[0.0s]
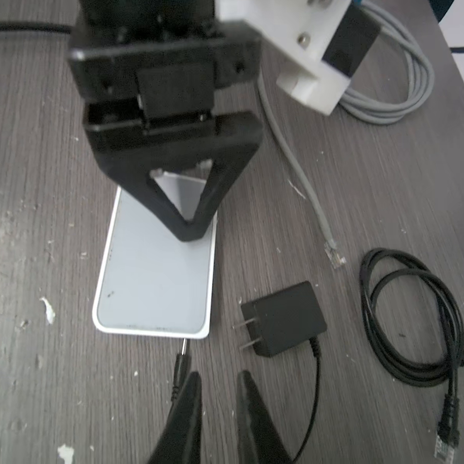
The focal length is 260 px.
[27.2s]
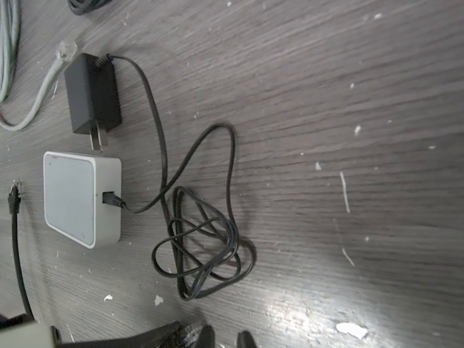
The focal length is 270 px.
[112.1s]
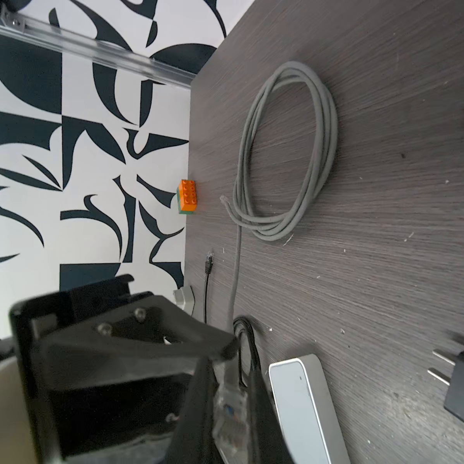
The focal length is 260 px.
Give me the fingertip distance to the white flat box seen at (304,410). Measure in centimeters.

Roughly 20.9 centimeters

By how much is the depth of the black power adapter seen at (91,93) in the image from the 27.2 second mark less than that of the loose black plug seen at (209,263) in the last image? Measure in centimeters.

32.3 centimeters

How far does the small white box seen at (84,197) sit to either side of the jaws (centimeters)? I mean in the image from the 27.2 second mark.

11.4 centimeters to the left

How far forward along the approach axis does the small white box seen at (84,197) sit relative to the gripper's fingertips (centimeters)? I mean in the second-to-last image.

Roughly 13.3 centimeters

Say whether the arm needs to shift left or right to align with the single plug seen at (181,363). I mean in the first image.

Left

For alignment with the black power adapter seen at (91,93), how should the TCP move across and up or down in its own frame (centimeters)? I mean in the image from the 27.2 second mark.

9.8 centimeters to the left / 5.7 centimeters up

